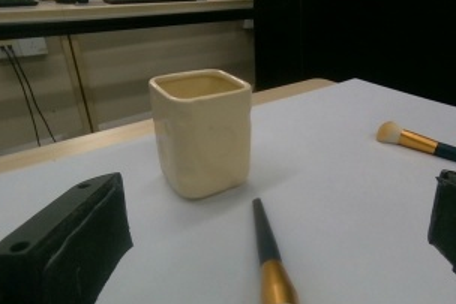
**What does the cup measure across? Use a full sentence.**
The physical width of the cup comes out to 0.094m.

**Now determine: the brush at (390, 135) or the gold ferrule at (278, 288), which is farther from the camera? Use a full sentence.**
In this photo, of the brush at (390, 135) and the gold ferrule at (278, 288), the more distant one is the brush.

